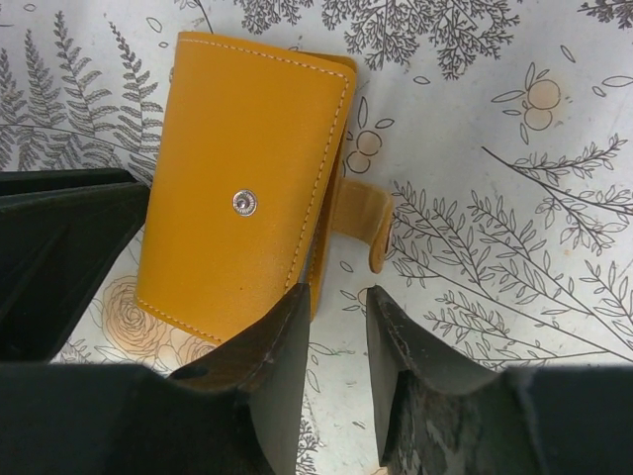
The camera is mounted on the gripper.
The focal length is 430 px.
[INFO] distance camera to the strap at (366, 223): 0.156 meters
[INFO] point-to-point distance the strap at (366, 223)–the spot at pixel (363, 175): 0.019 meters
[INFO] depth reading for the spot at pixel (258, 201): 0.147 meters
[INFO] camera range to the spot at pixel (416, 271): 0.159 meters
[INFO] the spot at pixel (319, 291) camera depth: 0.170 meters
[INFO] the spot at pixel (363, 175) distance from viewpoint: 0.161 meters
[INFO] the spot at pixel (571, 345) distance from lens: 0.144 meters
